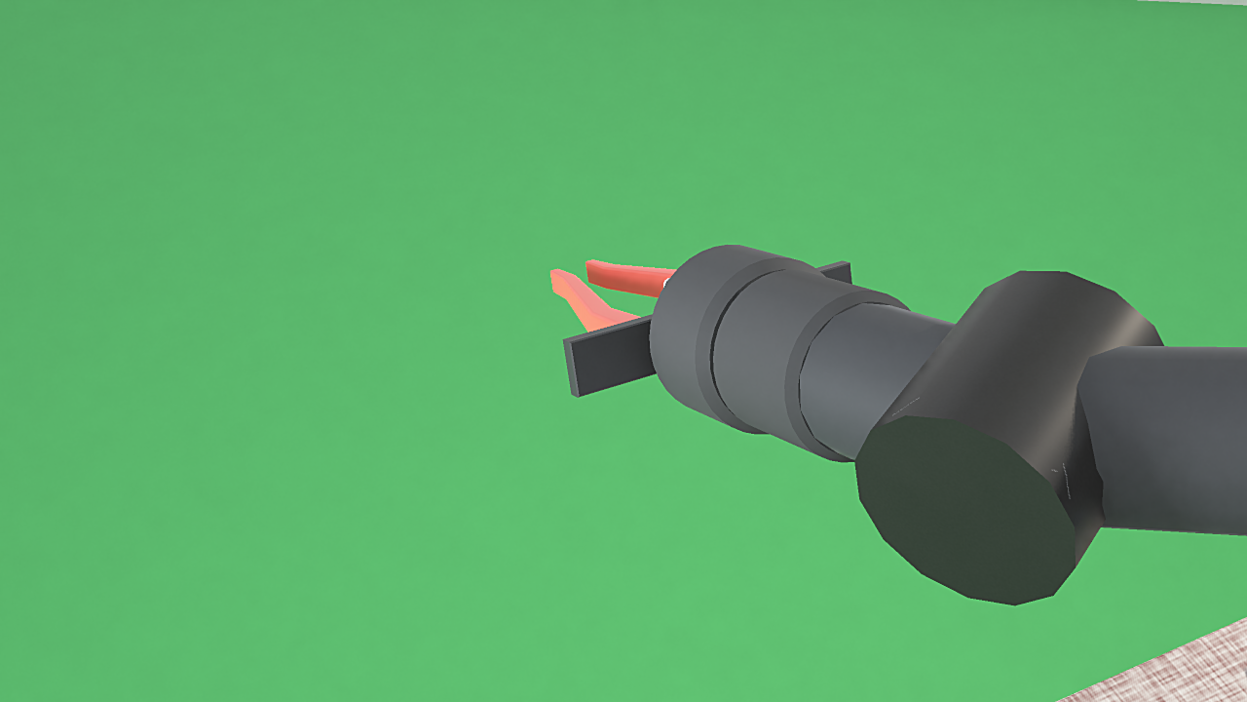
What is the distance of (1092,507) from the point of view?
1.312 feet

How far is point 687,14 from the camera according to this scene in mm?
3238

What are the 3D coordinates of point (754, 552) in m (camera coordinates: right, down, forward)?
(0.183, 0.281, 2.228)

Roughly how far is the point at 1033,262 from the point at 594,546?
3.102 ft

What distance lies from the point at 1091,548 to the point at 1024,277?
1.894 meters

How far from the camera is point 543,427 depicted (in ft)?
7.888

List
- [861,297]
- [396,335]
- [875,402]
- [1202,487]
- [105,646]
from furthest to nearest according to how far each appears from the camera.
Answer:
[396,335] → [105,646] → [861,297] → [875,402] → [1202,487]

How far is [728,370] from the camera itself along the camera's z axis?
51.3 centimetres

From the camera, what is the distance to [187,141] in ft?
9.622

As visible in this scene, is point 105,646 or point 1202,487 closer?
point 1202,487

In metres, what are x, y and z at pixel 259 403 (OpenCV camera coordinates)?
(-0.557, 0.080, 2.445)

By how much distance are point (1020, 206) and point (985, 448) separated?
8.131 ft

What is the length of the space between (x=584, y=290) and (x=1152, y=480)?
27.7cm

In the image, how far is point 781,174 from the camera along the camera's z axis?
2852 mm

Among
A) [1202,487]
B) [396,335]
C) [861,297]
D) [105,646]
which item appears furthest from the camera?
[396,335]

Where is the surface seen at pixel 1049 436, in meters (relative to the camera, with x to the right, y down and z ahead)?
(0.105, 0.021, 0.395)

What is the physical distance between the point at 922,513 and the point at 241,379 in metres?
2.167

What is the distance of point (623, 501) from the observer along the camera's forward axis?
2.297 meters

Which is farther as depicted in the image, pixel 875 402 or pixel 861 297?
pixel 861 297

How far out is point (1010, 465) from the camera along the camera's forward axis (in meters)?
0.392

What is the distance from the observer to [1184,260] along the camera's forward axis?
2674mm

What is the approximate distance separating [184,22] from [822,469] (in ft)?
5.558
